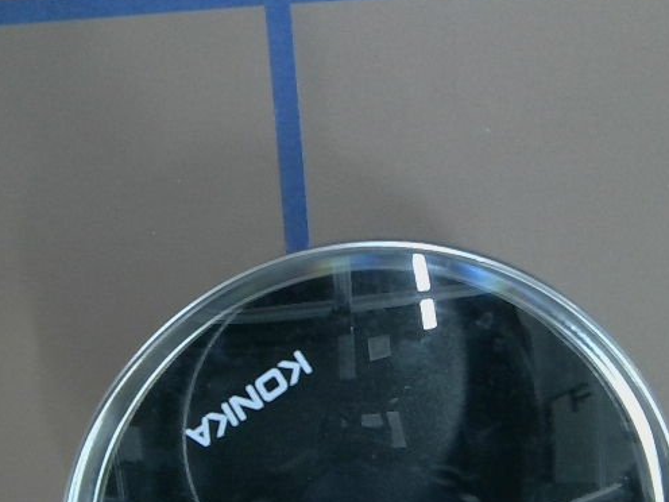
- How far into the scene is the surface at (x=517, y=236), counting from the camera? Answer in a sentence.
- The surface at (x=517, y=236) sits 26.4 centimeters from the camera.
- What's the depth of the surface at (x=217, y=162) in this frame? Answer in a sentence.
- From the lens, the surface at (x=217, y=162) is about 25.9 centimeters away.
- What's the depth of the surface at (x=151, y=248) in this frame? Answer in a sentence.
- The distance between the lens and the surface at (x=151, y=248) is 26.0 centimeters.
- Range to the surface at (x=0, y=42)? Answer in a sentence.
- In this image, the depth of the surface at (x=0, y=42) is roughly 25.3 centimeters.
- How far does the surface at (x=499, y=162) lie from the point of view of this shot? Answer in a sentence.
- Seen from the camera, the surface at (x=499, y=162) lies at a depth of 26.2 centimeters.
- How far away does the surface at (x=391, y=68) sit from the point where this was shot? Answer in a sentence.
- The surface at (x=391, y=68) has a depth from the camera of 25.8 centimeters.
